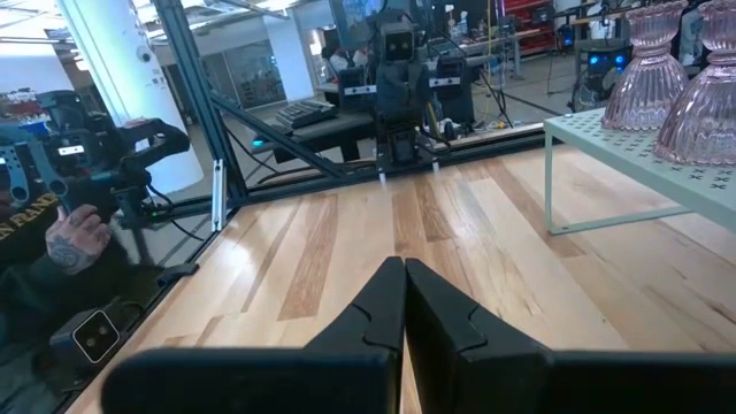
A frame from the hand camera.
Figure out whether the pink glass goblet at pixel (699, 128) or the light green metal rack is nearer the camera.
The light green metal rack.
